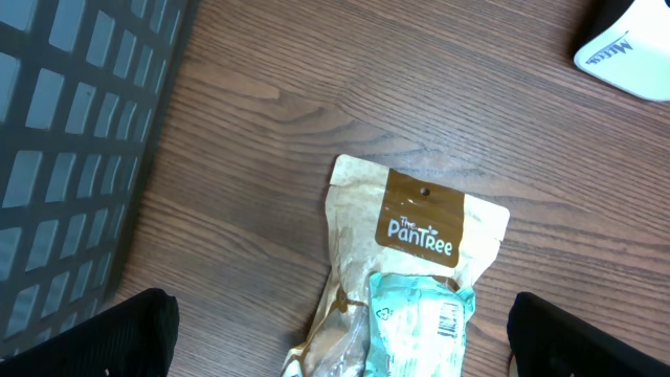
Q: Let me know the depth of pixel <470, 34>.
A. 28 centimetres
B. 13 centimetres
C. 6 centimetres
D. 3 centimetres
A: A
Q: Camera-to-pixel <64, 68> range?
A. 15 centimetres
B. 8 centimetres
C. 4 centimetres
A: A
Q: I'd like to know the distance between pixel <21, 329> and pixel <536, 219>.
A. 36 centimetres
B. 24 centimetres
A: A
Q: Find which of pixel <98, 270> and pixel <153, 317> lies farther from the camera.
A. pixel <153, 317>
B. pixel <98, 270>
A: B
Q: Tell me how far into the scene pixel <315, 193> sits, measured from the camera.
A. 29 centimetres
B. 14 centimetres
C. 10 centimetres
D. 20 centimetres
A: A
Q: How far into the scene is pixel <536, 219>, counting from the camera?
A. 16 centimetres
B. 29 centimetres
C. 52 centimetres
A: B
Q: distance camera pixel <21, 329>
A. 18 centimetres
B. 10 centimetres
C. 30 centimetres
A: A
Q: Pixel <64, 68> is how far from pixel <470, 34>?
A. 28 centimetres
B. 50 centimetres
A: A
